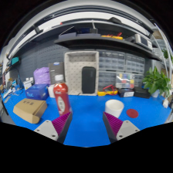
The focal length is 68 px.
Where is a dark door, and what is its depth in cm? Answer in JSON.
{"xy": [88, 80], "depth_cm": 51.4}
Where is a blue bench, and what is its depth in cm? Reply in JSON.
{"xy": [89, 116], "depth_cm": 33.5}
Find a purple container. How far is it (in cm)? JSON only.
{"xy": [42, 75], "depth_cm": 54.9}
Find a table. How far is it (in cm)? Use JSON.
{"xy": [89, 123], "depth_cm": 28.3}
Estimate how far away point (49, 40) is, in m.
0.63
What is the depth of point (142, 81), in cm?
48.2
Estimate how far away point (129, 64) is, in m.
0.52
